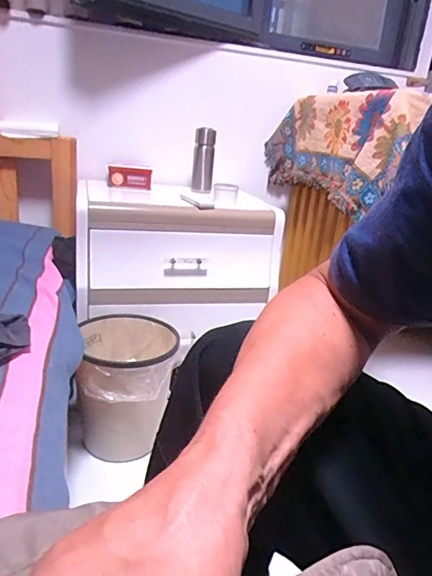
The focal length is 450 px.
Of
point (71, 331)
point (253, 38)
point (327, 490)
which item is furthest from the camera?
point (253, 38)

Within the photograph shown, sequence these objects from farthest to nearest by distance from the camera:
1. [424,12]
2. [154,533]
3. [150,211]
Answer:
1. [424,12]
2. [150,211]
3. [154,533]

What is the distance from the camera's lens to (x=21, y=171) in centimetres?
115.4

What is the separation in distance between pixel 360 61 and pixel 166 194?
826mm

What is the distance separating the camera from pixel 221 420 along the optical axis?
24.0 cm

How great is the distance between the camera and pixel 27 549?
36.8cm

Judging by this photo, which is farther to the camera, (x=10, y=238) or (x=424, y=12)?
(x=424, y=12)

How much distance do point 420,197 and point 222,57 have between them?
3.794 feet

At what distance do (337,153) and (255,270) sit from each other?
38.5cm

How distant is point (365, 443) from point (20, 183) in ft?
3.509

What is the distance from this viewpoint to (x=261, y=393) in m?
0.271

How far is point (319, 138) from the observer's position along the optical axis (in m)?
1.285

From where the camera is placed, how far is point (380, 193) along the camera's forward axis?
3.292 ft

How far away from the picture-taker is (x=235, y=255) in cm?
112.3

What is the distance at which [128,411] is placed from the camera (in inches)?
37.43

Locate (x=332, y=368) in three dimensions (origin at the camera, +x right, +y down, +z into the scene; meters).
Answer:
(0.086, 0.059, 0.331)

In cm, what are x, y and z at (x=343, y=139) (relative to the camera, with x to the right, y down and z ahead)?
(33.2, -38.6, 116.5)

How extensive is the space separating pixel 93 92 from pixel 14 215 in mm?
389

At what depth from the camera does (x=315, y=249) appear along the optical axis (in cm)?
139.3

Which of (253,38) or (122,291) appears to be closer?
(122,291)

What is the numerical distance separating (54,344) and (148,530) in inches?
23.98

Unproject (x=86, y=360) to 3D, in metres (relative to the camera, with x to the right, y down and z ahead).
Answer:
(-0.252, 0.140, 0.872)

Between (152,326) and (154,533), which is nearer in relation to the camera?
(154,533)
